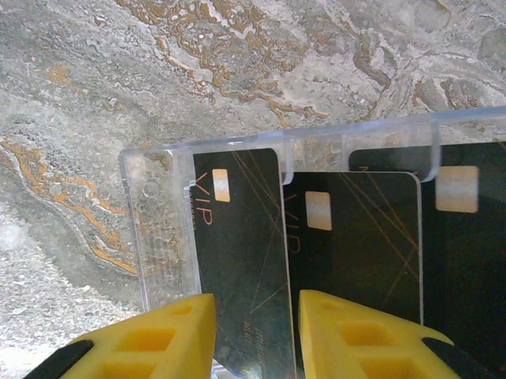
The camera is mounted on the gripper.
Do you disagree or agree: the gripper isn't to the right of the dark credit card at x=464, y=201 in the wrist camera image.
agree
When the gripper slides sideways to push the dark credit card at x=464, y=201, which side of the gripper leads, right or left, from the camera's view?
right
